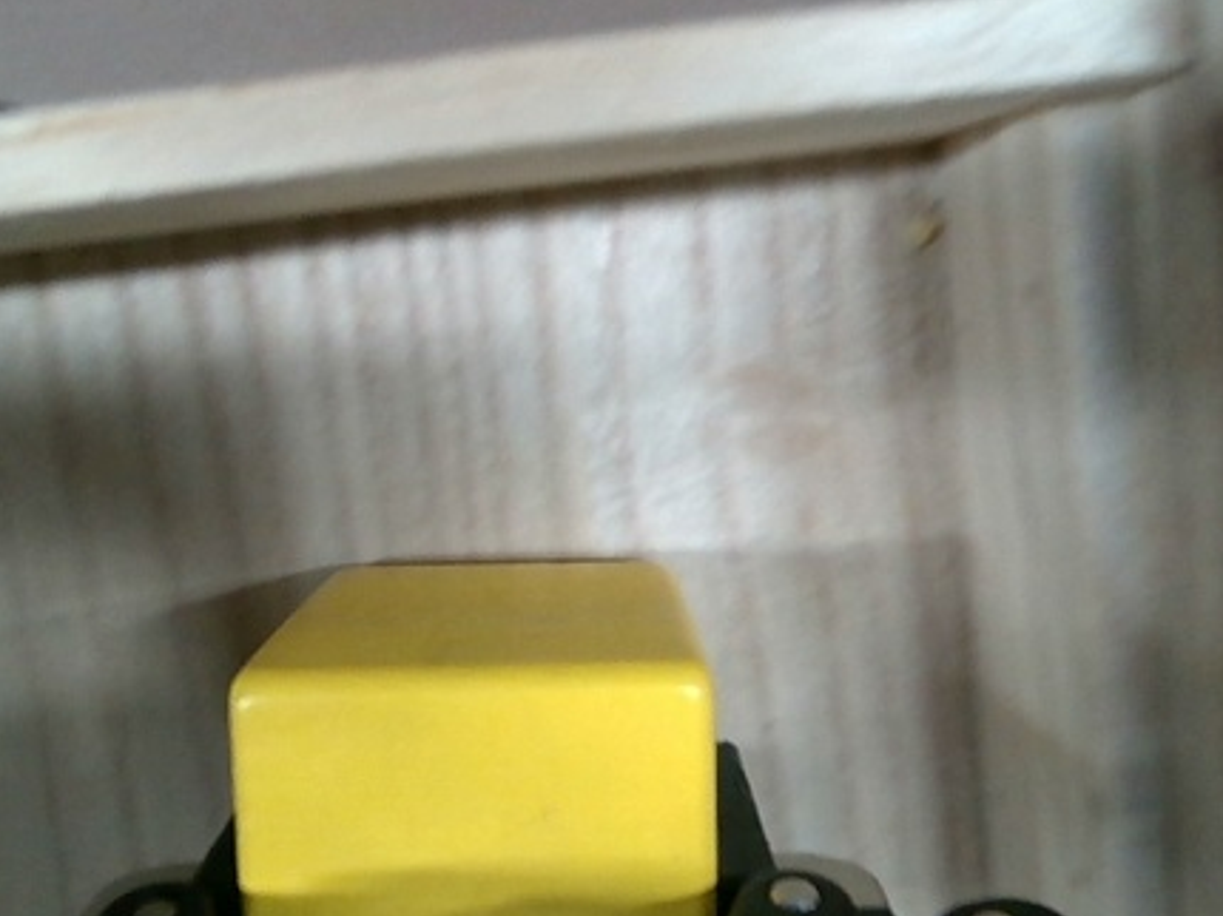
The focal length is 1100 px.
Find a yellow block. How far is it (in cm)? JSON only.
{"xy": [476, 741], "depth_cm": 12.1}
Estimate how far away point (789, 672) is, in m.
0.173
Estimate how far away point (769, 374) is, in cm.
16.7
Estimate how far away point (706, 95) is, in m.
0.099
